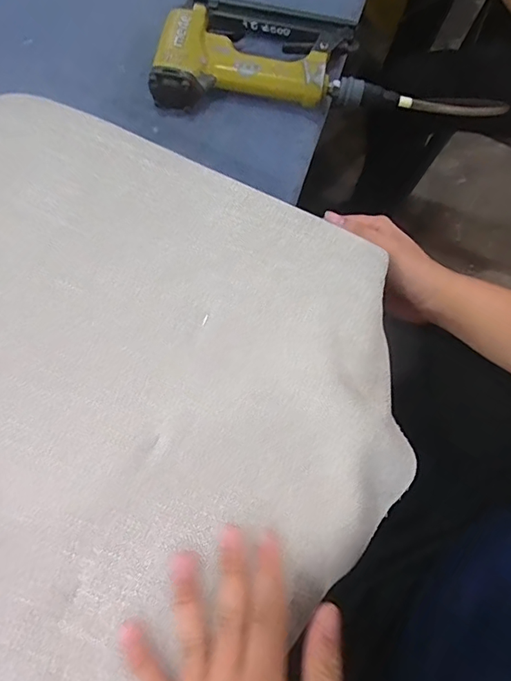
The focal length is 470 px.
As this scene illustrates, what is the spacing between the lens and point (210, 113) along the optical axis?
0.489m

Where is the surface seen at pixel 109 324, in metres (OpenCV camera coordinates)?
(-0.109, -0.012, 0.350)

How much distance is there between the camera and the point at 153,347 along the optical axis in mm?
352

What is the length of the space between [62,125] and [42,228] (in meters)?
0.100

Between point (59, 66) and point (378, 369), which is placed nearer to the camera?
point (378, 369)

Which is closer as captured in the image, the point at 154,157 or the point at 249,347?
the point at 249,347

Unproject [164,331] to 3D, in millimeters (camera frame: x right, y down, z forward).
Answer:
(-69, -7, 358)

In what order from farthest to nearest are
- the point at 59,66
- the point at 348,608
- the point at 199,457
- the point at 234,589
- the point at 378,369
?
the point at 59,66 → the point at 348,608 → the point at 378,369 → the point at 199,457 → the point at 234,589

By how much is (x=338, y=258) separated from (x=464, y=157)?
1.202m

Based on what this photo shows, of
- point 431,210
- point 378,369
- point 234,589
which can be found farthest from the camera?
point 431,210

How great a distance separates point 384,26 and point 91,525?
5.287 ft

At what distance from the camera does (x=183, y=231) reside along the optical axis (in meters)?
0.380

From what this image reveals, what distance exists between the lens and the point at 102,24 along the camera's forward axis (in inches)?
20.78

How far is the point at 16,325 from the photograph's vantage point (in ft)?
1.119

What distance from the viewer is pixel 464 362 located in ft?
1.643

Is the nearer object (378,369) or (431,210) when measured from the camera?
(378,369)

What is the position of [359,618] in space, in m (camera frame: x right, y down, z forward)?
(0.093, 0.248, 0.417)

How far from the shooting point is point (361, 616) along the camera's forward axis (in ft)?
1.366

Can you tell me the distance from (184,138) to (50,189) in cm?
17.0

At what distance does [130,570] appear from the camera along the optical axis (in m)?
0.316

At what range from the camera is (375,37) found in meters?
1.445

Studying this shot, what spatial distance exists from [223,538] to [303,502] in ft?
0.201

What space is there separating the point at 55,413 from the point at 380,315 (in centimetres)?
26.8
